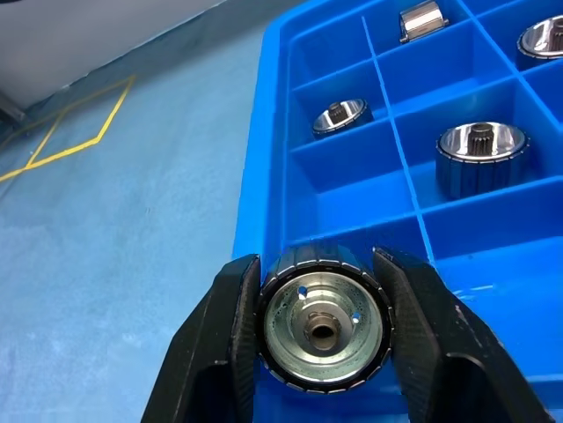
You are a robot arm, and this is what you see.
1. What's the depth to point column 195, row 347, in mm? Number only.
67
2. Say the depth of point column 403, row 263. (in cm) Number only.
8.9
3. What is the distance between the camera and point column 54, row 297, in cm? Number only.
26.5
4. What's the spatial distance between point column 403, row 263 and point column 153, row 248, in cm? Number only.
20.2
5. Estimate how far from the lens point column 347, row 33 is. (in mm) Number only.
214
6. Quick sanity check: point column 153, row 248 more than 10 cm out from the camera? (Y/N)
Y
